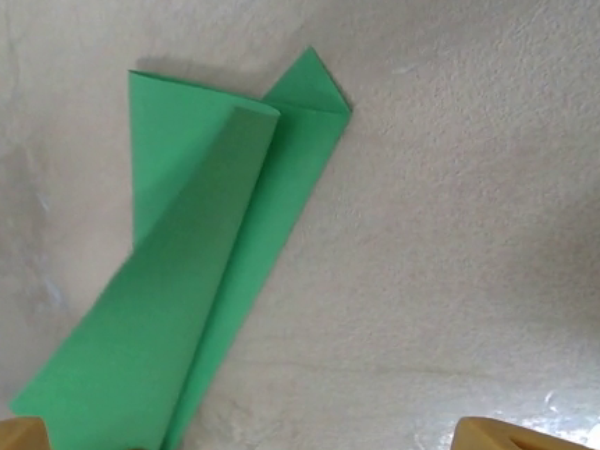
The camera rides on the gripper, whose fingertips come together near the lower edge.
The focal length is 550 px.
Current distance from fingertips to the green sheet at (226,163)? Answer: roughly 7.0 centimetres
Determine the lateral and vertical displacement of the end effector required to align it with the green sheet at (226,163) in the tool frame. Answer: left by 0.6 centimetres, up by 2.9 centimetres
